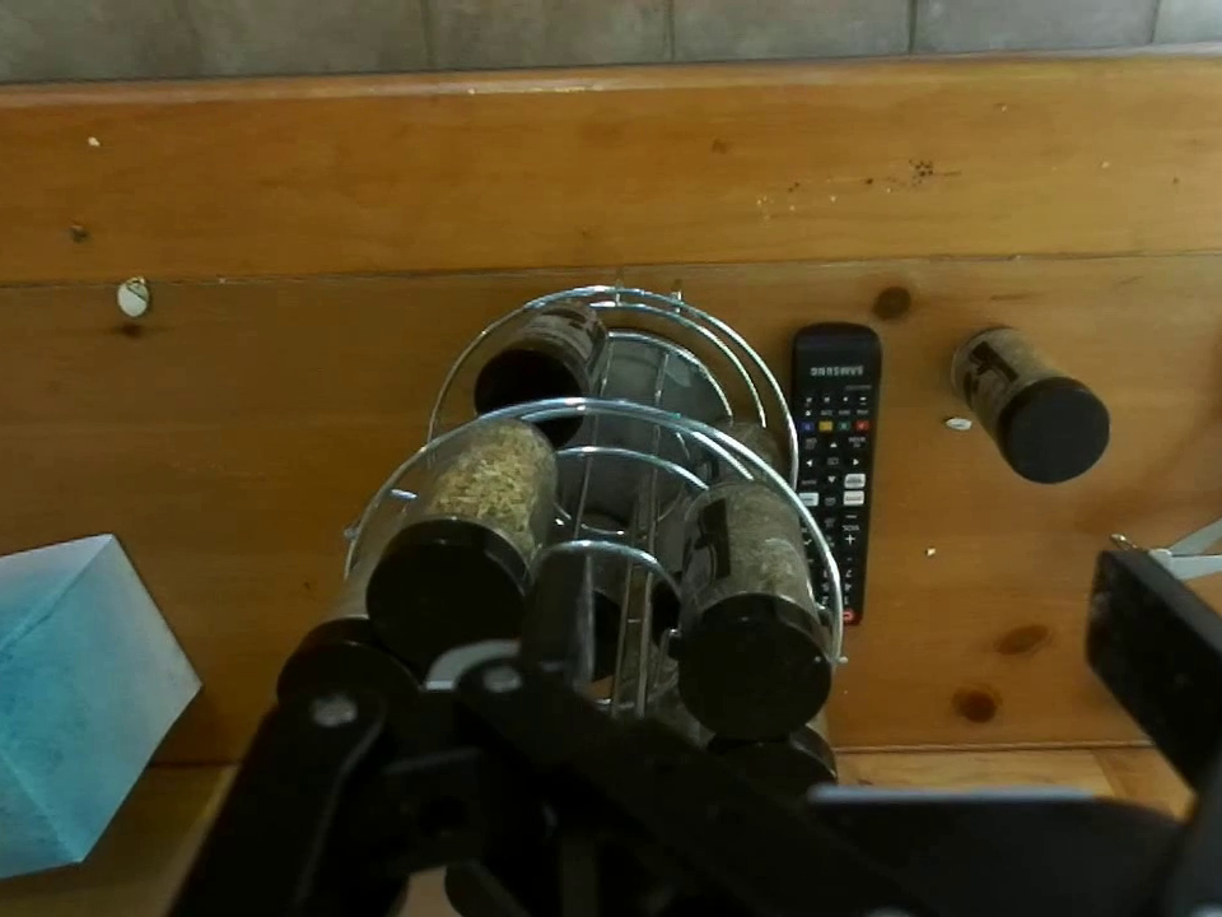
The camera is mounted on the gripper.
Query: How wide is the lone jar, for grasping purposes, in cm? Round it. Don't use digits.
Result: Four centimetres.
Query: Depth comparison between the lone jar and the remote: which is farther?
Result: The remote.
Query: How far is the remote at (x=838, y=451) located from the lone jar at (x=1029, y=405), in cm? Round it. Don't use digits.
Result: Ten centimetres.
